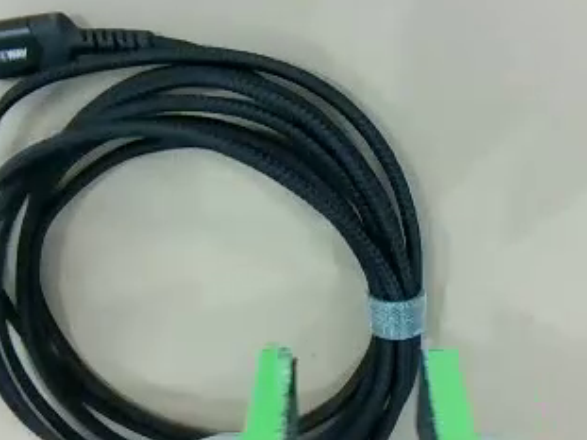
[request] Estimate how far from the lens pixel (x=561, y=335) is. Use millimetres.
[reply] 191 millimetres
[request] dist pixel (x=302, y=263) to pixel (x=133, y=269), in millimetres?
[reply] 53 millimetres
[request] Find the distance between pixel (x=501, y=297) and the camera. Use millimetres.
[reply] 191 millimetres
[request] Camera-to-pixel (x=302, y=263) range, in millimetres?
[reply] 199 millimetres
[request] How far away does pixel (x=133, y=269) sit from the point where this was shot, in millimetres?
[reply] 209 millimetres
